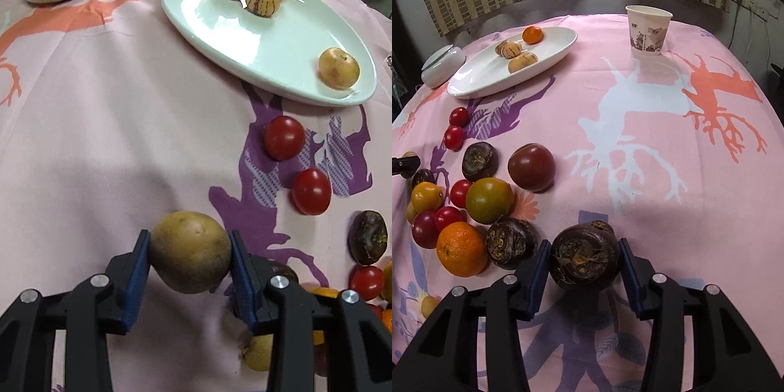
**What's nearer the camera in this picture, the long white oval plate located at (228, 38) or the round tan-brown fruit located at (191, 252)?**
the round tan-brown fruit

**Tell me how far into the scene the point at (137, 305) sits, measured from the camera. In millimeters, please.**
approximately 81 mm

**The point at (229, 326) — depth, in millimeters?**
approximately 136 mm

